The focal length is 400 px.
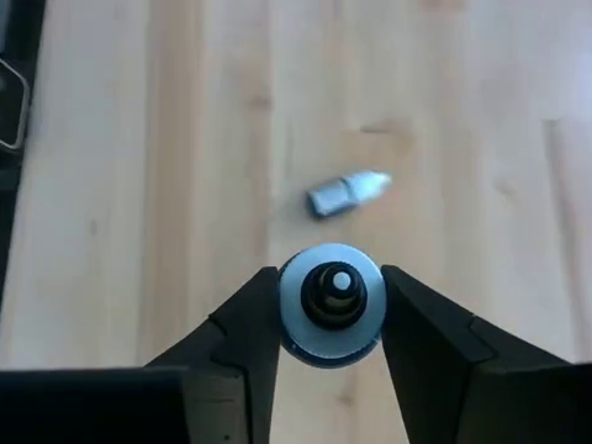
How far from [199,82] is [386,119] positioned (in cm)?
11.8

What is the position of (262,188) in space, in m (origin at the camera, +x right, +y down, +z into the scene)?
(-0.020, -0.020, 0.237)

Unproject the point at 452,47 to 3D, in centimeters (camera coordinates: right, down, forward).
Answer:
(10.4, -11.6, 26.6)

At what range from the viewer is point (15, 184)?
0.732ft

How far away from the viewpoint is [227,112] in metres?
0.245

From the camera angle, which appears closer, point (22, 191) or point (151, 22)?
point (22, 191)

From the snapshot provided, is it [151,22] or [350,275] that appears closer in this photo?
[350,275]

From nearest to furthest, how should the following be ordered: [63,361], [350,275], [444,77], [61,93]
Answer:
[350,275] < [63,361] < [61,93] < [444,77]

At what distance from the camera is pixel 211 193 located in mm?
234

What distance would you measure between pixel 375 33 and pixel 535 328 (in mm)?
208

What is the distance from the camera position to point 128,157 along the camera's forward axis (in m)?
0.235

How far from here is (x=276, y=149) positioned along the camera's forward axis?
242 millimetres

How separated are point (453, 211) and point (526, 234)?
4.7 cm

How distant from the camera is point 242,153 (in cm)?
24.0

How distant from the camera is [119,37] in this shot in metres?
0.250

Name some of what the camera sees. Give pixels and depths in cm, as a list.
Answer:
- dark bottle [331,302]: 9.6 cm

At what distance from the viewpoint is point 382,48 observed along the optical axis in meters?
0.262

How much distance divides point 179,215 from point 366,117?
0.128 m
